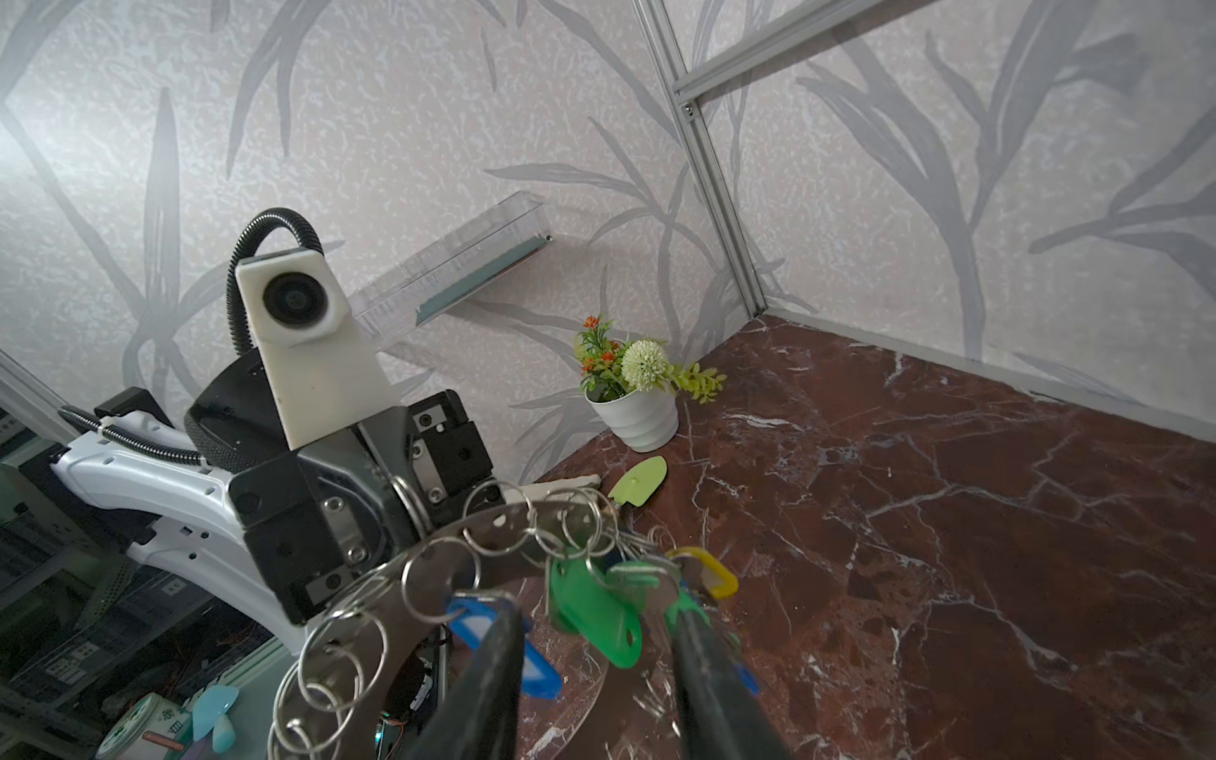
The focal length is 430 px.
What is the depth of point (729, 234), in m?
0.801
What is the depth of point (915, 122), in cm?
43.8
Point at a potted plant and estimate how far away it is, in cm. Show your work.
Position in the image: (631, 384)
Edge pixels: (613, 431), (659, 341)
Span in the image = sqrt((659 - 613)^2 + (431 - 341)^2) = 101 px
True span: about 15.0 cm
Depth = focal length * true span / span in the image = 430 * 15.0 / 101 = 63.9 cm
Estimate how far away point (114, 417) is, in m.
0.352
